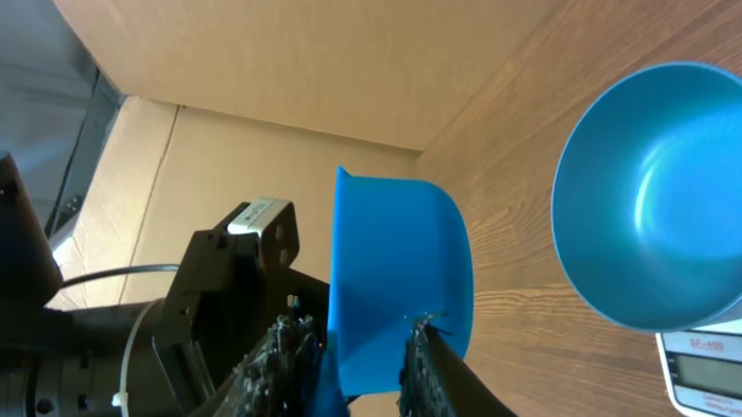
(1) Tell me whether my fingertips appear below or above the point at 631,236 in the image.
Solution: below
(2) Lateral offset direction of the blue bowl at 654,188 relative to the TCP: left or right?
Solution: right
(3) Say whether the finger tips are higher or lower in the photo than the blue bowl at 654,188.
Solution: lower
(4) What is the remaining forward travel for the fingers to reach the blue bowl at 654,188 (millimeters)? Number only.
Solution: 207
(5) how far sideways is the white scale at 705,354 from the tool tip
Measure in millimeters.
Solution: right: 239
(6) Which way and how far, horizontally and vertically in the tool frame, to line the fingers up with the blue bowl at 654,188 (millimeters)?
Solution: right: 224, then down: 50
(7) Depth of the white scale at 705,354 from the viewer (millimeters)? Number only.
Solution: 273
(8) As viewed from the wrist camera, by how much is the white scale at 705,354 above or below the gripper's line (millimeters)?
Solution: down: 143
